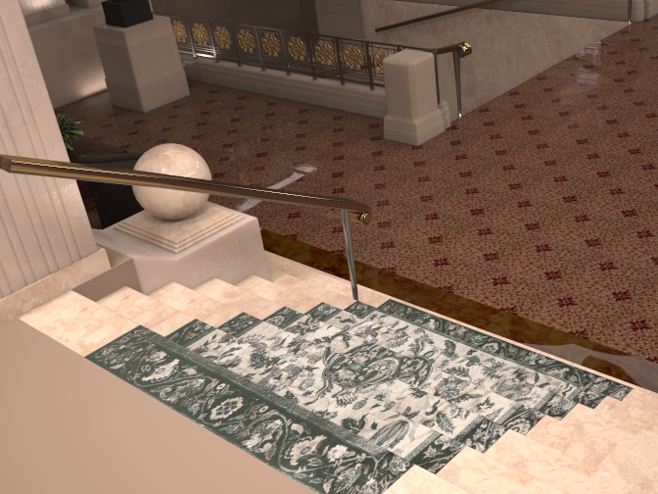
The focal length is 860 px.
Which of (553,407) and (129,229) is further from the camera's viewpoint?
(129,229)

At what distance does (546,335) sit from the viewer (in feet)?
18.0

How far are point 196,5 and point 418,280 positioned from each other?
54.2 ft

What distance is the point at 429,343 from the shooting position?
5070 millimetres

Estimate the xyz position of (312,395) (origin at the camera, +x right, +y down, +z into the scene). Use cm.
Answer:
(-7, 68, 392)

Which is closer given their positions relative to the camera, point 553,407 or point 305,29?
point 553,407

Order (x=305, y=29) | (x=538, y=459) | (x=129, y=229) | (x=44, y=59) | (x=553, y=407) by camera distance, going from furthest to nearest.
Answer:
(x=305, y=29) → (x=44, y=59) → (x=129, y=229) → (x=553, y=407) → (x=538, y=459)

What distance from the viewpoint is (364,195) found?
306 inches

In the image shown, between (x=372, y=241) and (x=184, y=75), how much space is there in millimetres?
4972

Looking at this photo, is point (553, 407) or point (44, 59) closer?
point (553, 407)

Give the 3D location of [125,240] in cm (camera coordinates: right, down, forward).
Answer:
(-130, -3, 564)

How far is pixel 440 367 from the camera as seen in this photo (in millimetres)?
4604

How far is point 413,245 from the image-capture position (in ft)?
22.4

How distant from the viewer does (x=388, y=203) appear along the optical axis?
7.55m

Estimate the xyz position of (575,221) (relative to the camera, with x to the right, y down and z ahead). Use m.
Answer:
(1.96, -0.21, 6.81)

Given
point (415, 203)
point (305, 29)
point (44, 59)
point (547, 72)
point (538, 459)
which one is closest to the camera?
point (538, 459)

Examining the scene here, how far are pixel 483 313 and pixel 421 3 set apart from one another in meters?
9.06

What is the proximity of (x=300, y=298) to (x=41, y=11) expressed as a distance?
7406 millimetres

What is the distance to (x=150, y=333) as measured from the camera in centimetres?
432

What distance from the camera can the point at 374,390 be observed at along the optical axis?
409cm

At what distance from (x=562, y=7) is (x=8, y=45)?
9.45 meters

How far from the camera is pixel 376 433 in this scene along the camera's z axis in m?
3.62

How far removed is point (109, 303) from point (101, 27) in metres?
6.49
